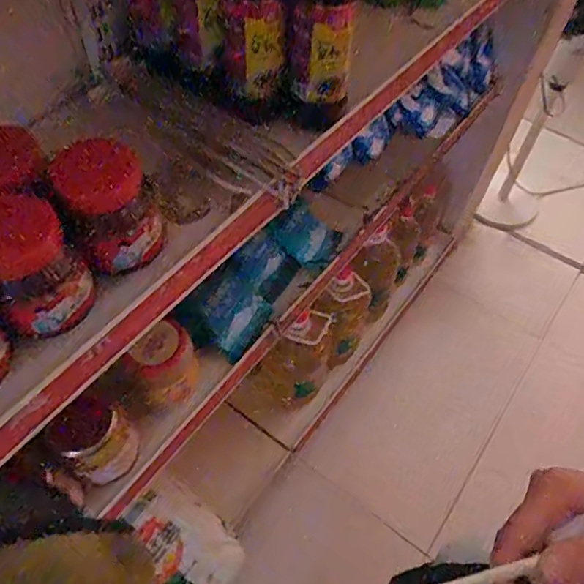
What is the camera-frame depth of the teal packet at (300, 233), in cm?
90.4
